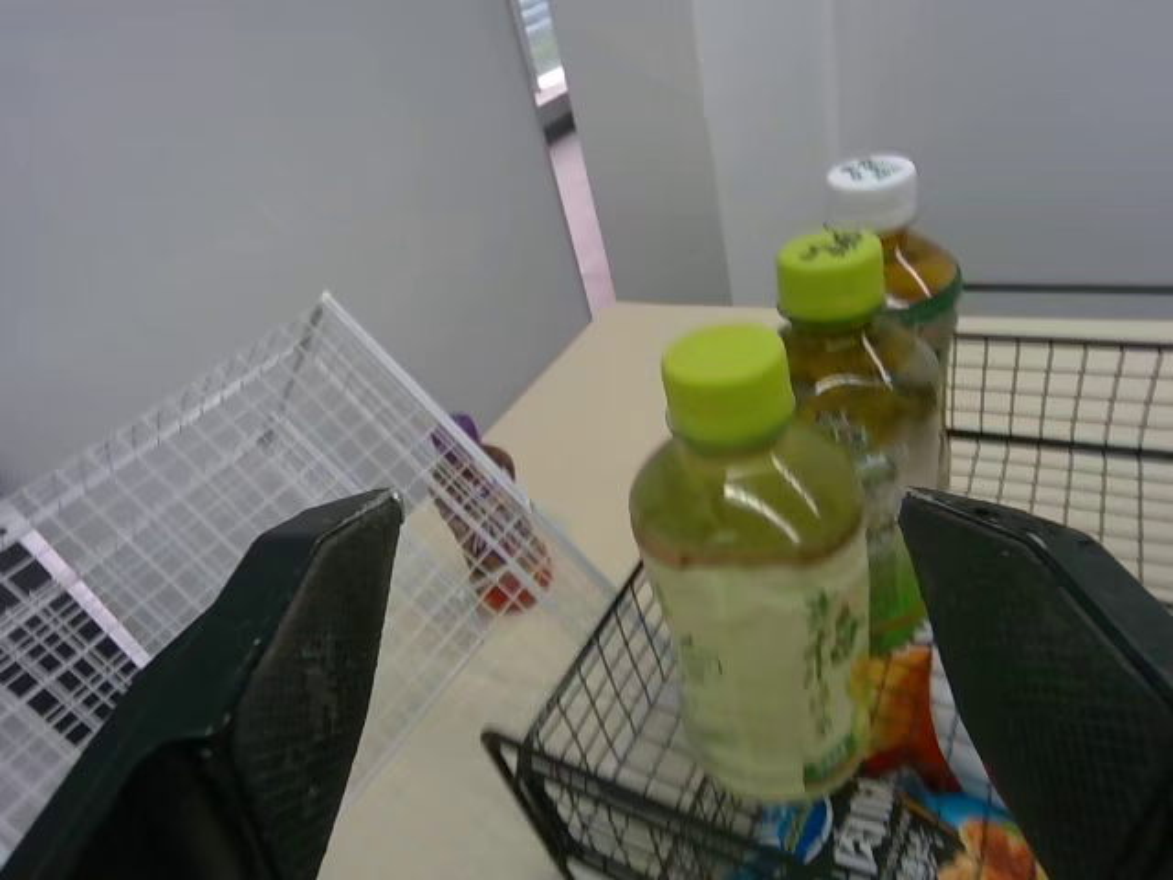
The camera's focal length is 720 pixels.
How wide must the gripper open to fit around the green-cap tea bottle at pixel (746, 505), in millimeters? Roughly 63 mm
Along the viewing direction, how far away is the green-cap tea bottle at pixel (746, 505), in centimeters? Roughly 19.7 cm
